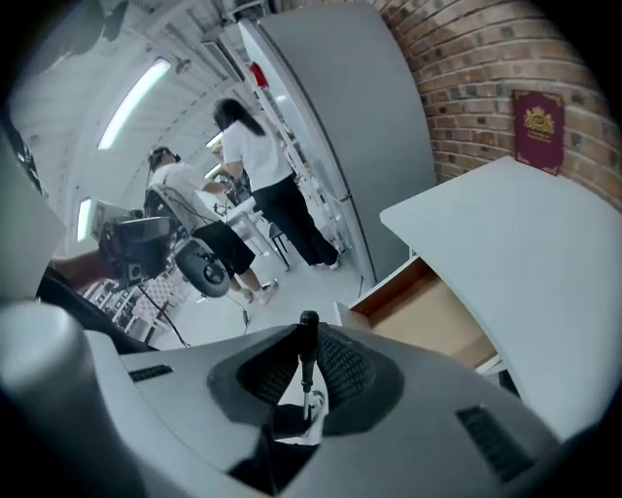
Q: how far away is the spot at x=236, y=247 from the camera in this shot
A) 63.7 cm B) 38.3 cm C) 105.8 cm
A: C)
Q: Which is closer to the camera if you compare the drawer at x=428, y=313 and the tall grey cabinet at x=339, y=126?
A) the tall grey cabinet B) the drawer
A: B)
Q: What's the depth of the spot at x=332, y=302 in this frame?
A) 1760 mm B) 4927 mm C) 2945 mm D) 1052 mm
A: D)
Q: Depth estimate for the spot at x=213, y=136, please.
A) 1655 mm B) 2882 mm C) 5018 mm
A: B)
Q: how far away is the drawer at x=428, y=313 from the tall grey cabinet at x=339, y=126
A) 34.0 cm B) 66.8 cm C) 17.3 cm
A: B)
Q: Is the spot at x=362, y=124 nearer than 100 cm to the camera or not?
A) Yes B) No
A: A)
